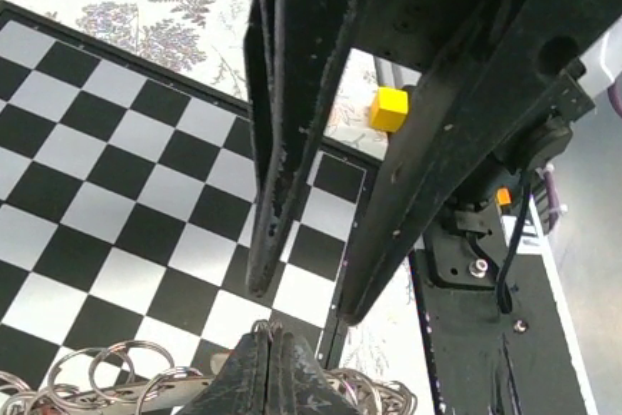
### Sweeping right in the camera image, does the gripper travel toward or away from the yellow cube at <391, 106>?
toward

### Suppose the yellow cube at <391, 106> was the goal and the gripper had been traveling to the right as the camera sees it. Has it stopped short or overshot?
stopped short

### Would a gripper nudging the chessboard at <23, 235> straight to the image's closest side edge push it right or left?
left

